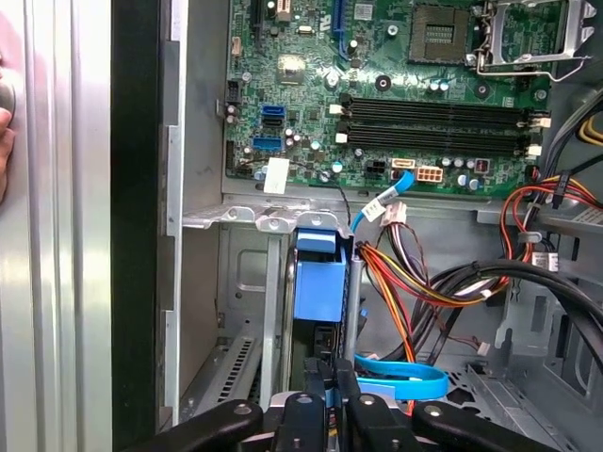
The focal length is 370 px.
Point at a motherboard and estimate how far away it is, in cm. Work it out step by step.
Pixel: (365, 91)
Opposite edges: (227, 84), (546, 102)
Size in pixels = sqrt((546 - 227)^2 + (102 - 84)^2) = 320 px
Real size: about 24.3 cm
Distance from the camera = focal length * real size / size in pixels = 370 * 24.3 / 320 = 28.1 cm
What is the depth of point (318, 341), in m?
0.172
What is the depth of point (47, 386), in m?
0.352
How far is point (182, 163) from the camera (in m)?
0.149
